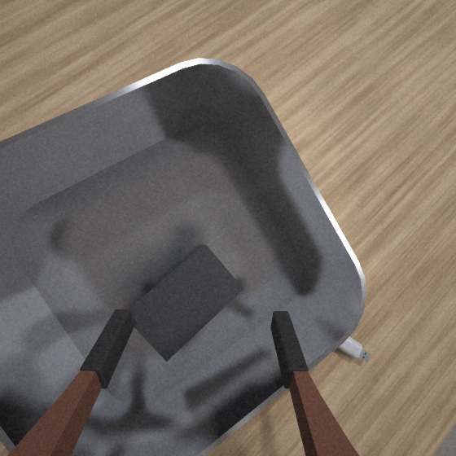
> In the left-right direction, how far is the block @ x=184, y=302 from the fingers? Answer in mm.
left by 13
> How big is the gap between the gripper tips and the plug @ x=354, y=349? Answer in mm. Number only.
141
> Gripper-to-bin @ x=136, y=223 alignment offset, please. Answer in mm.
left by 53, up by 37
